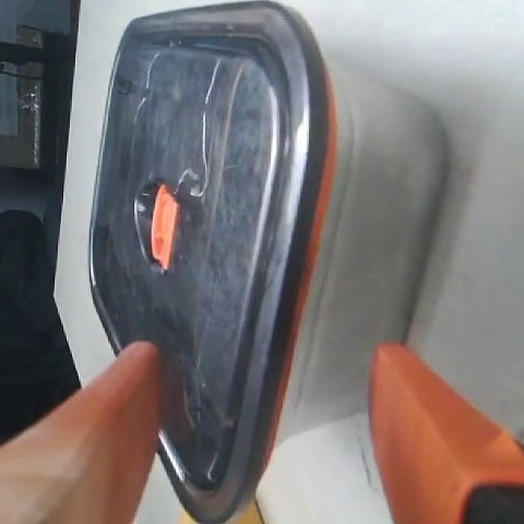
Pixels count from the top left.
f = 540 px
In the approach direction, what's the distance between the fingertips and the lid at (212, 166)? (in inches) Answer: Around 2.2 inches
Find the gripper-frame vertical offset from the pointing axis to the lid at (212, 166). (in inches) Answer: Up: 1.4 inches
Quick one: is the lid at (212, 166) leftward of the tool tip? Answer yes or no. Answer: Yes
